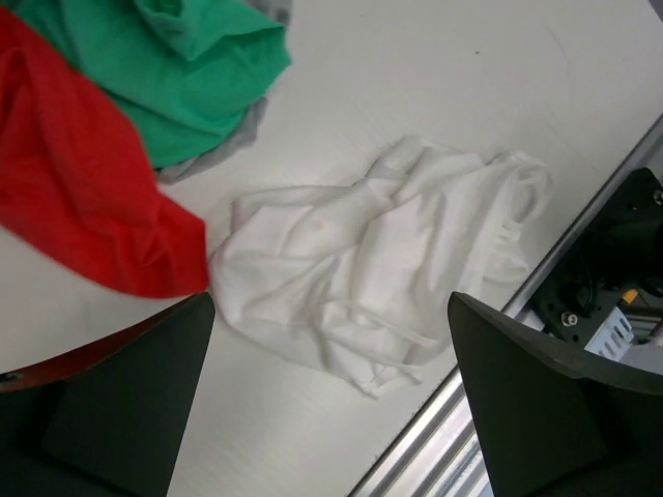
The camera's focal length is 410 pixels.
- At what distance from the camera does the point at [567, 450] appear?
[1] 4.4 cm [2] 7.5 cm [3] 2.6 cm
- 2
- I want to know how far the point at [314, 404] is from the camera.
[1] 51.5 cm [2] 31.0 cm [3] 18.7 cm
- 2
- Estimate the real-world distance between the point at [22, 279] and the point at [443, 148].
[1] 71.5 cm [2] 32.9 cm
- 2
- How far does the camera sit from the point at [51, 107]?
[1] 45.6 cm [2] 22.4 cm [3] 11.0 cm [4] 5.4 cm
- 2
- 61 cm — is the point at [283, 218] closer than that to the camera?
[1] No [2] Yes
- 2
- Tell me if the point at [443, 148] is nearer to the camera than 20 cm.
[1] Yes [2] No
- 2
